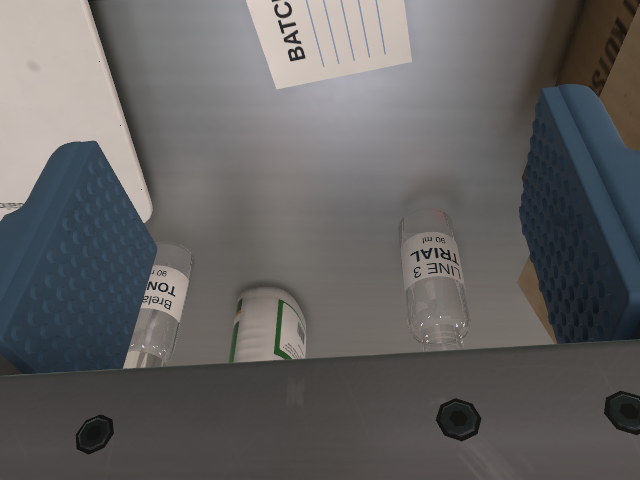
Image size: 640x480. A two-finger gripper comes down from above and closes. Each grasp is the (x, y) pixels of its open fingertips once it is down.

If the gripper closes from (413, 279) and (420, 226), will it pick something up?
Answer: Yes

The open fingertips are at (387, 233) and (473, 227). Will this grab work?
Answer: No

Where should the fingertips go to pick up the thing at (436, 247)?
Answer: [[386, 253], [475, 248]]

